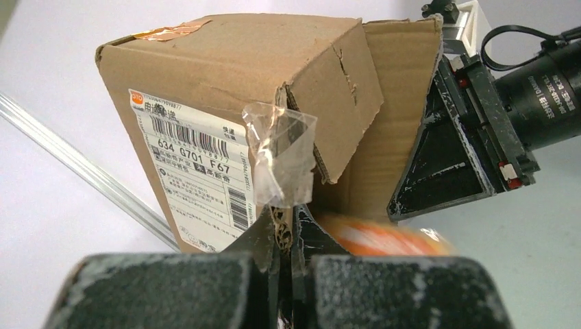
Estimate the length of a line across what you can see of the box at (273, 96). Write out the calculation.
True size ≈ 15.4 cm
Opposite edges: (139, 158), (370, 52)
Size in pixels = √((370 − 139)² + (158 − 52)²) = 254 px
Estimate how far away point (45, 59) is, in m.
0.543
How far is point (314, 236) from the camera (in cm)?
9.1
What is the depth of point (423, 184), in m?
0.220
